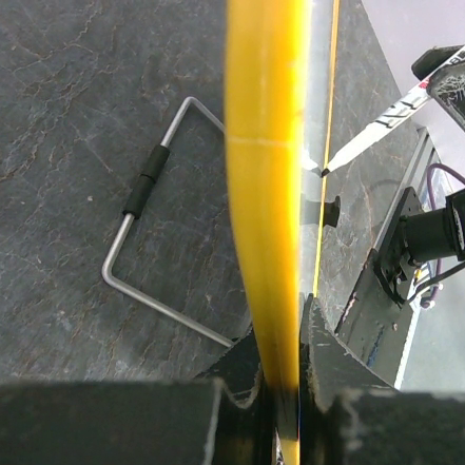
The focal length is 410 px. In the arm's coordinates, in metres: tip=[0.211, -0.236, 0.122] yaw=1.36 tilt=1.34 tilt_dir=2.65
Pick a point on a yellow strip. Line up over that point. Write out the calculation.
Yellow strip: at (267, 44)
Where the gripper would land: (120, 340)
Offset right in the picture ≈ -0.080 m (measured parallel to the ground, though from here the point appears right of the landing spot)
Offset up in the picture ≈ 0.011 m
Picture right, in the arm's axes = (cos(yaw), sin(yaw)) = (cos(1.36), sin(1.36)) = (0.209, 0.978)
Picture up, in the arm's axes = (-sin(yaw), cos(yaw)) = (-0.978, 0.209)
Move = offset right × picture right + offset up × picture up = -0.080 × (0.209, 0.978) + 0.011 × (-0.978, 0.209) = (-0.027, -0.076) m
New position = tip + move = (0.211, -0.236) + (-0.027, -0.076) = (0.184, -0.312) m
Distance to move = √((-0.027)² + (-0.076)²) = 0.081 m
Lined up before moving (within 0.02 m)? 0.081 ≥ 0.02, so no
